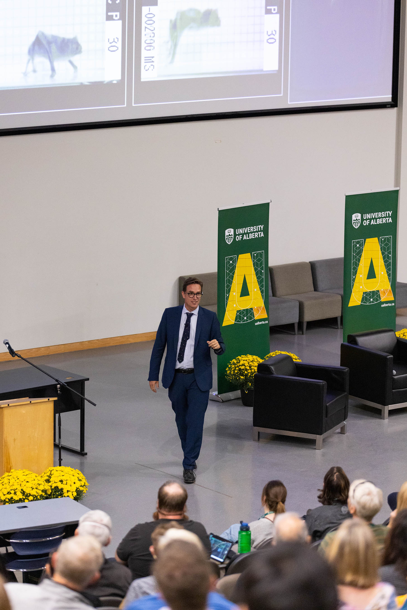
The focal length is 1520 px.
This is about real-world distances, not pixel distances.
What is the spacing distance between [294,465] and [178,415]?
1135 millimetres

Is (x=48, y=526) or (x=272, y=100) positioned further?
(x=272, y=100)

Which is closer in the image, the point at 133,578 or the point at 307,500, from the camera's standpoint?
the point at 133,578

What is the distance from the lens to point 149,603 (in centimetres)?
508

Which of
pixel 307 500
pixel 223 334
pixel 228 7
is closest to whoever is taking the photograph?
pixel 307 500

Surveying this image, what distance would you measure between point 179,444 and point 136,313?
7.53 m

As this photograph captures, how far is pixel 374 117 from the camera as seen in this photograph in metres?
24.7

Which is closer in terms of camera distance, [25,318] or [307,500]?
[307,500]

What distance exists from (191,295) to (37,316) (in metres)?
7.82

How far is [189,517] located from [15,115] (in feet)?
29.5

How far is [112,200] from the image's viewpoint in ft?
68.0

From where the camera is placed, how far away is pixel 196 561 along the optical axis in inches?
174

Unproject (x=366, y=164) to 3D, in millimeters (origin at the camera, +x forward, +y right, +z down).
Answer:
(24940, 2678, -2317)

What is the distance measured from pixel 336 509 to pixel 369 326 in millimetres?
10588

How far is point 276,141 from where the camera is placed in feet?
75.6

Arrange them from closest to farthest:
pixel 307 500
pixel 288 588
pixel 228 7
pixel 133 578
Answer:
pixel 288 588 → pixel 133 578 → pixel 307 500 → pixel 228 7

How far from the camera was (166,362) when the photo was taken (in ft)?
42.0

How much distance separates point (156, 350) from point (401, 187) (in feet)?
44.0

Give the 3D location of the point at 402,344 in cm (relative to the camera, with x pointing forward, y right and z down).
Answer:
(1691, 222, 44)

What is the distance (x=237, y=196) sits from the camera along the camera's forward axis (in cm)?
2265

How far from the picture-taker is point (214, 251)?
22.7m

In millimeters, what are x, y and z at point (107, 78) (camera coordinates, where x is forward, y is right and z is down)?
(19946, -1258, -2978)

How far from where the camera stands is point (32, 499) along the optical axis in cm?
1032
